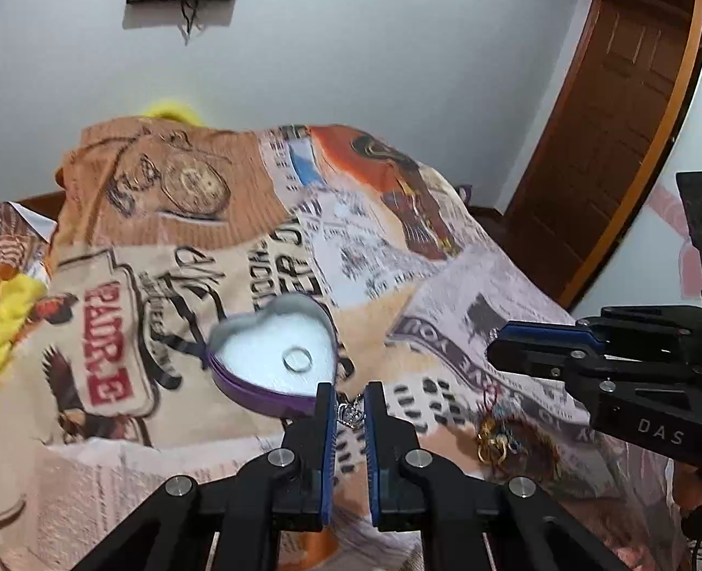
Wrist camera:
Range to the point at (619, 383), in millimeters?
92
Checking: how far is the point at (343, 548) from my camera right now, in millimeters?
139
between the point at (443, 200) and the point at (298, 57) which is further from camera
point at (298, 57)
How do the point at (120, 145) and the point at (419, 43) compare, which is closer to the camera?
point at (120, 145)
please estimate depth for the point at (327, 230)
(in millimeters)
429
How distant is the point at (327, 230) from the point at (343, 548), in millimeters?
360
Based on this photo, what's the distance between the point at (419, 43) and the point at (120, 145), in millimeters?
1374
